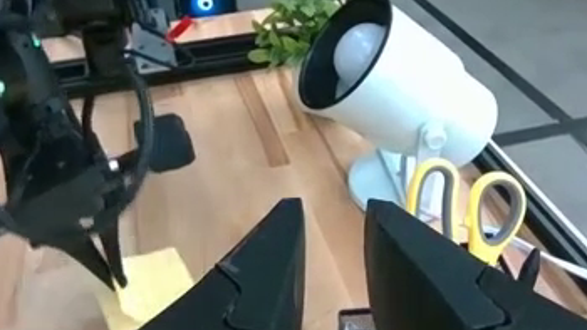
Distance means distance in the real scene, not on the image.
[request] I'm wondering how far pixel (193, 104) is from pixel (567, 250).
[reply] Roughly 437mm.
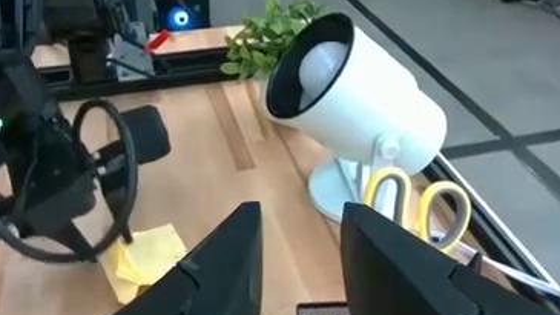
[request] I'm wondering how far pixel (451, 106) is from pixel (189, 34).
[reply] Roughly 1737mm.
